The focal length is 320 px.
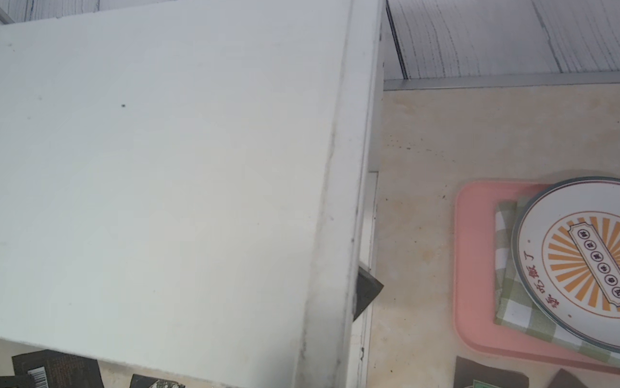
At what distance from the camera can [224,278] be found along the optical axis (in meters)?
0.120

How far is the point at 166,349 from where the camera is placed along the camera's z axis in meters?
0.112

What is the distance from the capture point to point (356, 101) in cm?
11.9

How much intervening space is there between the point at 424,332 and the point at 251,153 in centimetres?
35.1

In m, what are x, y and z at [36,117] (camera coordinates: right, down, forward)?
(-0.160, -0.041, 0.189)

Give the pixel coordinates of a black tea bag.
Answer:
(66, 372)

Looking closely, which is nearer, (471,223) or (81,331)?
(81,331)

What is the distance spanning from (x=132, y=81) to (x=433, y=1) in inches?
17.92

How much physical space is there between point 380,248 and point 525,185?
20.9 centimetres

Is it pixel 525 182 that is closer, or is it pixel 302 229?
pixel 302 229

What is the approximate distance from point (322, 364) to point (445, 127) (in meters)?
0.513

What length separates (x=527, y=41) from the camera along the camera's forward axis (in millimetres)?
524

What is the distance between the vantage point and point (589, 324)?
1.156 ft

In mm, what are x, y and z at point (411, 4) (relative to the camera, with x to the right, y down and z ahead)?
(142, -246, 506)

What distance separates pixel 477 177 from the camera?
48.0 cm

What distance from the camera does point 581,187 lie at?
1.393ft

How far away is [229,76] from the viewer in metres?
0.172

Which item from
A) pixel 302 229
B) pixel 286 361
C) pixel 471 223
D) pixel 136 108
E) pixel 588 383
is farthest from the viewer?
pixel 471 223
